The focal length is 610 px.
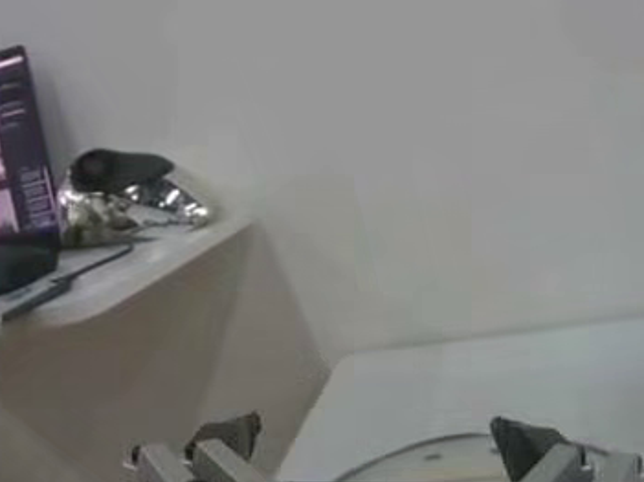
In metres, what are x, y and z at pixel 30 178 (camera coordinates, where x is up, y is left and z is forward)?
(0.076, 0.362, 0.776)

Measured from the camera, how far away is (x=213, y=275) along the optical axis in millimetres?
795

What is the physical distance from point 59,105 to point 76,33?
0.299ft

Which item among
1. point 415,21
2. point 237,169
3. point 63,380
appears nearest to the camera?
point 415,21

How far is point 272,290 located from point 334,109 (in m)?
0.24

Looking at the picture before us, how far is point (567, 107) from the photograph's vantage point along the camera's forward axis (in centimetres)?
65.4

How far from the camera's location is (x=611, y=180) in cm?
65.8

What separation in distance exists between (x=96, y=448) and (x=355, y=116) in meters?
0.62

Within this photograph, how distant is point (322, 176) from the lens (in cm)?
73.4

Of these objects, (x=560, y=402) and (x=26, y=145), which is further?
(x=26, y=145)

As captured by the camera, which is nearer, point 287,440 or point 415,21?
point 415,21

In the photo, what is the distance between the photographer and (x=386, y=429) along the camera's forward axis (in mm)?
567

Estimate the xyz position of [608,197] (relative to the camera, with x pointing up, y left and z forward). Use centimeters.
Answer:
(4.9, -32.1, 66.2)

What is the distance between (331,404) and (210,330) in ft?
0.79

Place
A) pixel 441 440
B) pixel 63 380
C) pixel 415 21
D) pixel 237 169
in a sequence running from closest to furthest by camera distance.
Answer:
pixel 441 440 < pixel 415 21 < pixel 237 169 < pixel 63 380

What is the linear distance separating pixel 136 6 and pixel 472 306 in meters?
0.54

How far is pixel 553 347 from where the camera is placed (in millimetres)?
655

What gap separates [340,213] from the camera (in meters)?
0.74

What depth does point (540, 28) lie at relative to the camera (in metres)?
0.65

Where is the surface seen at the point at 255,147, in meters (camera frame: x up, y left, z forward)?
(0.112, 0.079, 0.745)

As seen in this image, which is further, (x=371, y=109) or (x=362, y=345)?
(x=362, y=345)

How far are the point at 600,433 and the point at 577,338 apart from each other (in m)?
0.19

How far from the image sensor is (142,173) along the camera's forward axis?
70.1cm
